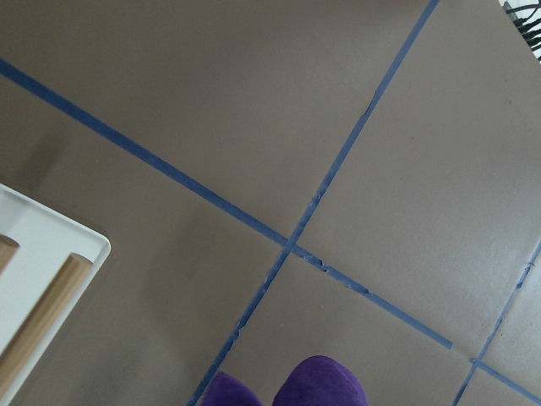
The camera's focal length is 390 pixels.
The distance between the lens and the spot at (486,321) is 58.7 cm.
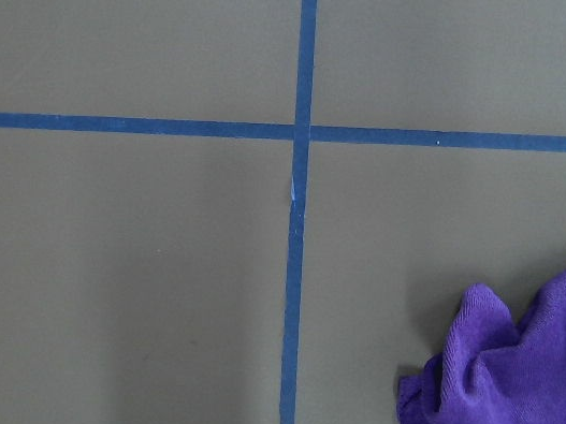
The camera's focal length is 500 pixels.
The distance between the lens and the spot at (156,213) is 32.3 cm.
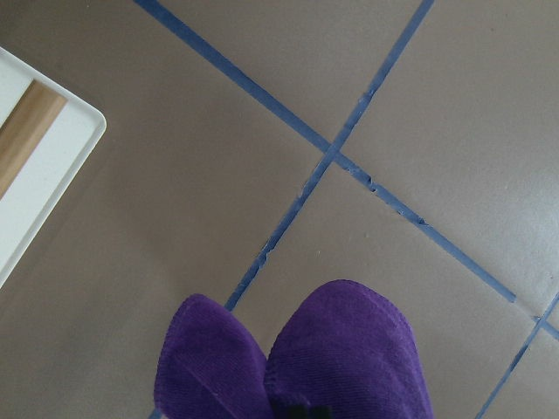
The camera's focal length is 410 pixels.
The distance between the lens and the spot at (96,333) is 31.8 cm.
